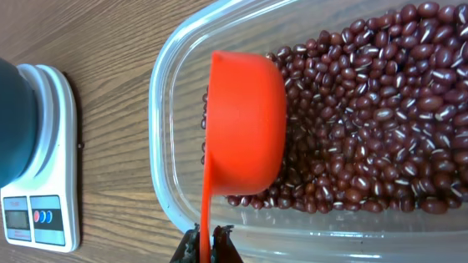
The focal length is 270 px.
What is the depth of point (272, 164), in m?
0.10
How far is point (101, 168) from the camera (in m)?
0.28
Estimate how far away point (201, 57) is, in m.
0.22
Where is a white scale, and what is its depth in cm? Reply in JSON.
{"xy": [38, 197], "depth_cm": 30.9}
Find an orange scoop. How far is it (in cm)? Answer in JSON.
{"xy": [246, 110], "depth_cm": 9.4}
